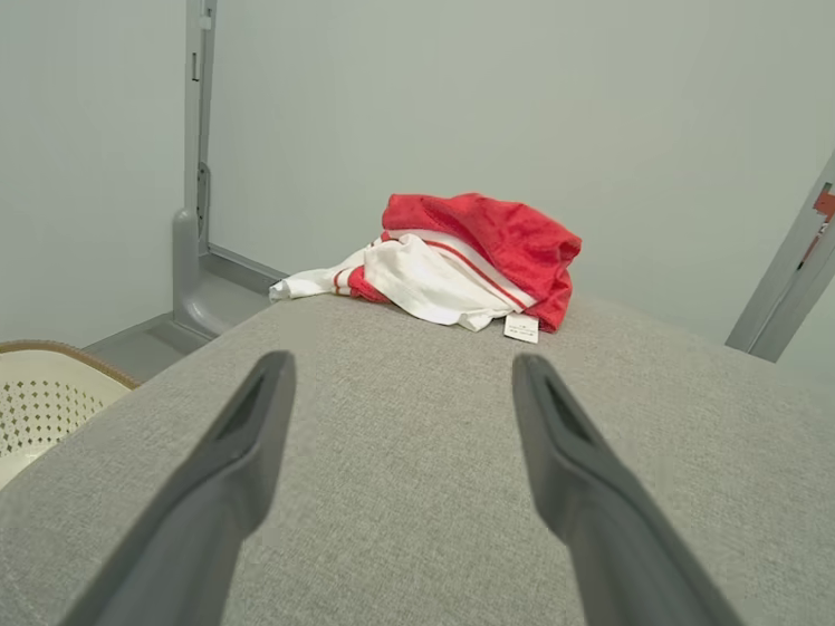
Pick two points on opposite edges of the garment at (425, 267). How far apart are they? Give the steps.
Actual span: about 10.0 cm
Opposite edges: (418, 317), (436, 196)
Span in pixels = sqrt((436 - 418)^2 + (317 - 196)^2) = 122 px
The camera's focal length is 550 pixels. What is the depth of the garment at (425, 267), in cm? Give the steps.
Distance from the camera = focal length * actual span / span in pixels = 550 * 10.0 / 122 = 45.1 cm
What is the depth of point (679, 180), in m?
0.732
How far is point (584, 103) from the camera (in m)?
0.744
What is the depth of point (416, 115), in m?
0.850
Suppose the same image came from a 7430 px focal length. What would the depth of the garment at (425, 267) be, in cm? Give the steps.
Distance from the camera = focal length * actual span / span in pixels = 7430 * 10.0 / 122 = 609.0 cm
